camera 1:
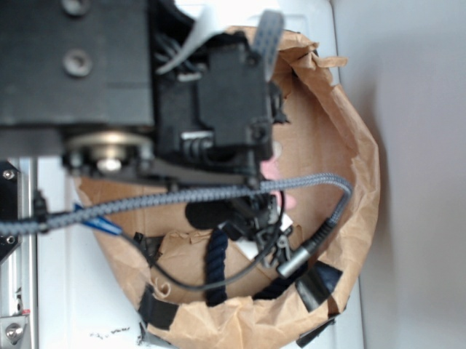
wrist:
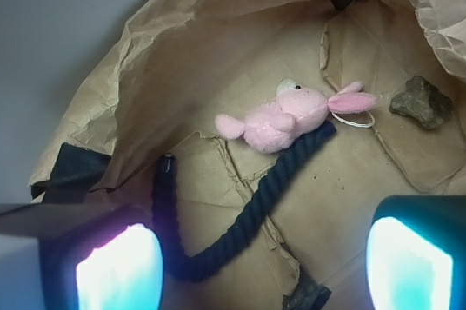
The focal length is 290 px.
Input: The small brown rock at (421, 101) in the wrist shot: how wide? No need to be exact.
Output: about 34 millimeters
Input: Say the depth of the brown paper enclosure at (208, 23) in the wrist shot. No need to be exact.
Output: about 197 millimeters
